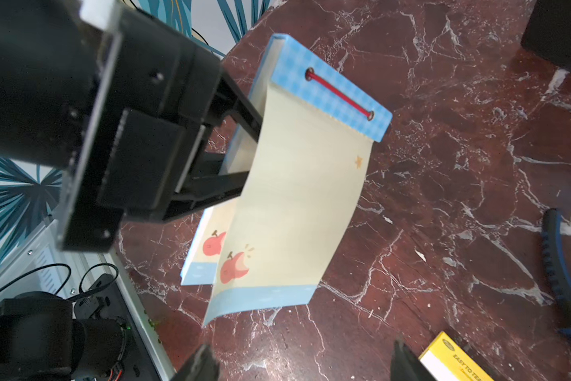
**Do we move right or left to line up with the apple at (232, 270)?**
Left

**How far must I push the gripper forward so the fingertips line up with the apple at (232, 270)?**
2.9 in

